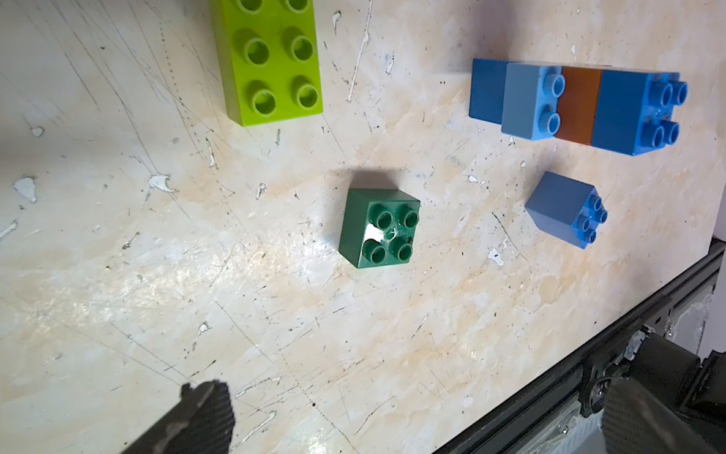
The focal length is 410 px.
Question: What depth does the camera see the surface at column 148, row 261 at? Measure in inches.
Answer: 6.6

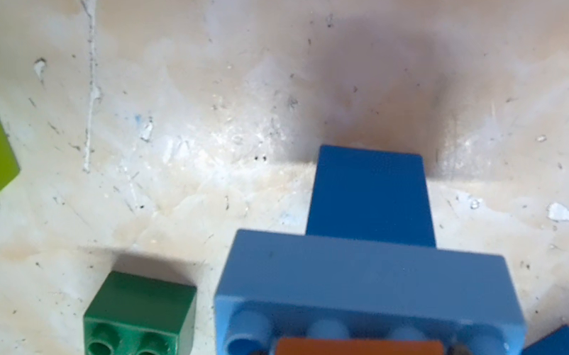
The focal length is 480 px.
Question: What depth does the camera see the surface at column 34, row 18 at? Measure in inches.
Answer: 5.6

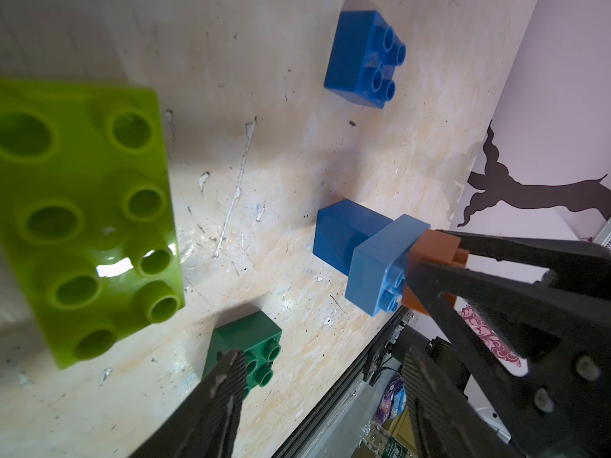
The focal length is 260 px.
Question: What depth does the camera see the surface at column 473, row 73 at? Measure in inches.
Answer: 11.9

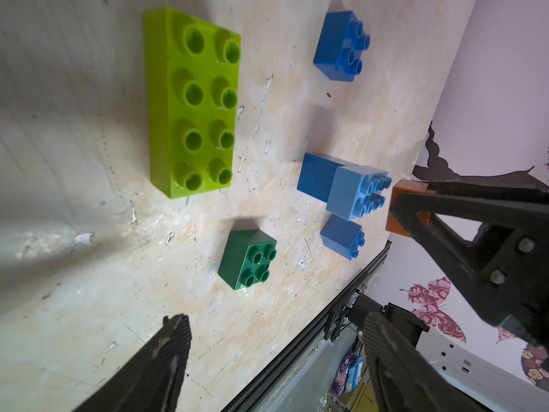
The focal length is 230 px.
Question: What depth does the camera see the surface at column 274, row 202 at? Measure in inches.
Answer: 7.3

